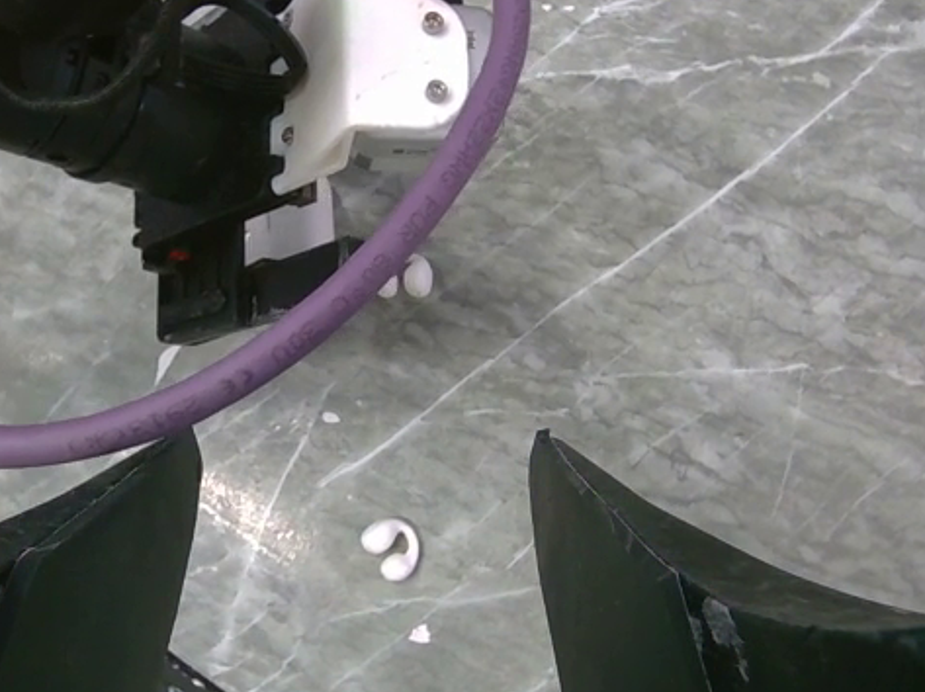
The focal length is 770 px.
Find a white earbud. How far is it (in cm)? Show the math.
Pixel: (384, 532)
Opposite edges: (377, 522), (412, 572)
Apparent size = √((412 - 377)² + (572 - 522)²) = 61 px
Actual size ≈ 2.7 cm
Depth = focal length · actual size / apparent size = 770 · 2.7 / 61 = 34.1 cm
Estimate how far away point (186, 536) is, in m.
0.141
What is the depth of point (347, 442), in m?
0.362
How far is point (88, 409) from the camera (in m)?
0.383
